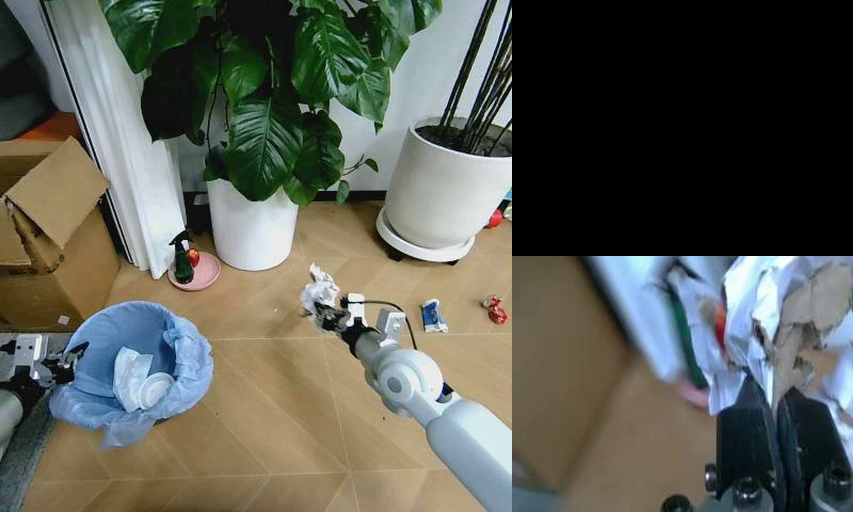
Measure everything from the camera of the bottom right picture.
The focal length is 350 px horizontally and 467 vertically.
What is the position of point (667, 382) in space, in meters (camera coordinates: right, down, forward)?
(-0.032, -0.002, 0.850)

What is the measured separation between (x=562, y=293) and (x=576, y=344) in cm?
9.0

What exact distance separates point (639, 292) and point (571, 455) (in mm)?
321

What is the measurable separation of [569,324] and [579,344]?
3.9 centimetres

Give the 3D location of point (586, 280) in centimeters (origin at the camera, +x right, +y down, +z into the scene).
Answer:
(-22.4, -18.4, 86.9)

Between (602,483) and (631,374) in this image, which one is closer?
(602,483)

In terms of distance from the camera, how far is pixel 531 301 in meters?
0.768

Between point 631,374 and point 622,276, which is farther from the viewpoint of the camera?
point 631,374

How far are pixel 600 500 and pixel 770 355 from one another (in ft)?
2.254

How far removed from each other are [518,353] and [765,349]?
72.0 centimetres

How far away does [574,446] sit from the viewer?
83.6 cm

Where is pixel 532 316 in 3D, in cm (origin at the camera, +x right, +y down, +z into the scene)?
(-30.7, -10.5, 76.9)

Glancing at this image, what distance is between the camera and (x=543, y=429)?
0.786m

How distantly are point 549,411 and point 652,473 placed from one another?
0.256m

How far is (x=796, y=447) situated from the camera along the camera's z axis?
0.102 metres

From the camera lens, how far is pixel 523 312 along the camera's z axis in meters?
0.756

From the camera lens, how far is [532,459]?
0.767 m

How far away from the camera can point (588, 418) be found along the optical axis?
0.868 meters

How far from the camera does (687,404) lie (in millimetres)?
776

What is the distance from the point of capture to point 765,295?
0.120 metres
